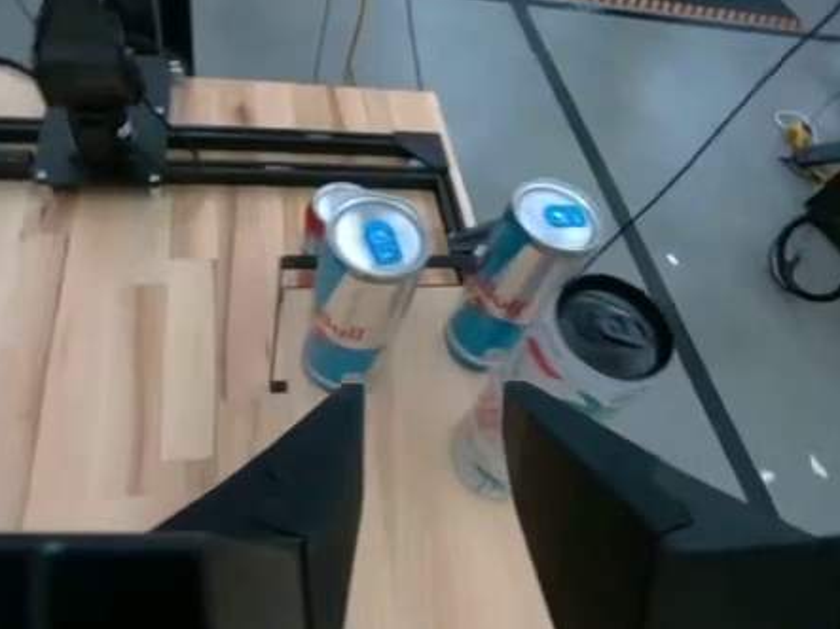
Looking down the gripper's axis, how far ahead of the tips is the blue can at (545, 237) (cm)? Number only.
21.4
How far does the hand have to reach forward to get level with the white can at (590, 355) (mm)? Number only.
134
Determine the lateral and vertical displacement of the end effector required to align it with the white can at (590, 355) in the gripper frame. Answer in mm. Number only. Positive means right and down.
(76, 55)
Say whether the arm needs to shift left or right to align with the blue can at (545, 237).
right
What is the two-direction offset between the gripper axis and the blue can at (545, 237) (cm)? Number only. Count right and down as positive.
(7.4, 2.6)
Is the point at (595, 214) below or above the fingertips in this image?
above
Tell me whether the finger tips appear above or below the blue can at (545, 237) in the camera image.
below
